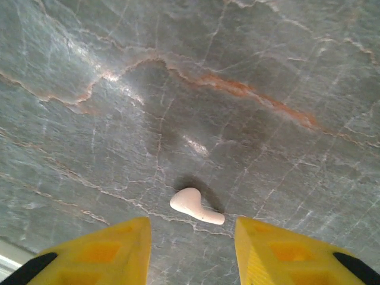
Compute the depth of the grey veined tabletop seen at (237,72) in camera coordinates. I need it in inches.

3.6 in.

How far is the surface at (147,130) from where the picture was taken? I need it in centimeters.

10.7 cm.

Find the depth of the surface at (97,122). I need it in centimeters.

10.7 cm.

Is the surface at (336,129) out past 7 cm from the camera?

Yes.

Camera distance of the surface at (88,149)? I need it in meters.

0.115 m.

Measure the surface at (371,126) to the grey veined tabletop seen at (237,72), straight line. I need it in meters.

0.062 m.

